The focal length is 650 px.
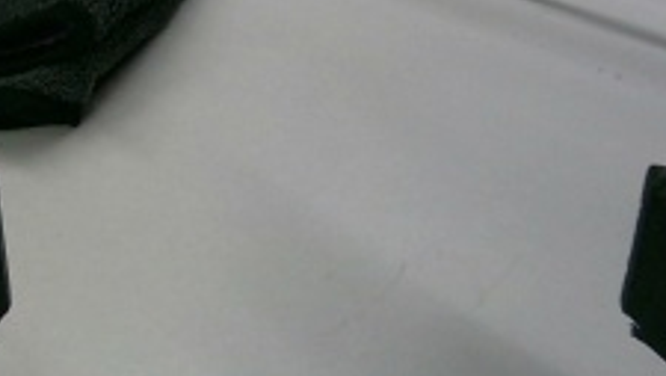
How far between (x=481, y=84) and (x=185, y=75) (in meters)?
0.09

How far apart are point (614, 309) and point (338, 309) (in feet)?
0.19

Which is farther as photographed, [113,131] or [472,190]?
[113,131]

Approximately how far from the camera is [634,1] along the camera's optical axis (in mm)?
194

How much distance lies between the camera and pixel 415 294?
152 millimetres

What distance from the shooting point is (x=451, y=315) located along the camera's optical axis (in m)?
0.15

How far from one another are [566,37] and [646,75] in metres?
0.02

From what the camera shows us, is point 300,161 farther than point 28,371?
Yes

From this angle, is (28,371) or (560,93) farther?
(560,93)

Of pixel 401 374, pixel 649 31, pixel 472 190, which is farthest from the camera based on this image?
pixel 649 31

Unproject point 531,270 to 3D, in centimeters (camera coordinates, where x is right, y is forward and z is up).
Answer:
(4.3, 15.2, -1.8)

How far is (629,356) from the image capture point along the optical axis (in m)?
0.14

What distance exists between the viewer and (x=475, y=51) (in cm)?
19.2

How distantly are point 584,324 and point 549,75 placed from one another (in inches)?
2.81

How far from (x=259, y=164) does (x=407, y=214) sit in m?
0.04

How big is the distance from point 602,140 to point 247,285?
9.5 centimetres

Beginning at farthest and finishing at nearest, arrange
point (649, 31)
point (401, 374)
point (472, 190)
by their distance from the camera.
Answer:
point (649, 31) → point (472, 190) → point (401, 374)

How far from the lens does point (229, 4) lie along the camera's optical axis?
0.22m

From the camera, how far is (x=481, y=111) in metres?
0.18

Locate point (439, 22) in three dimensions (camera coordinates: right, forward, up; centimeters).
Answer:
(3.2, 20.1, 5.1)

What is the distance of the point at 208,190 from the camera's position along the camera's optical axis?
0.18m

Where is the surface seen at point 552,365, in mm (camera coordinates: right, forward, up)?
(44, 139, -36)

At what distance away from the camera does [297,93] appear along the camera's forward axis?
0.19 metres
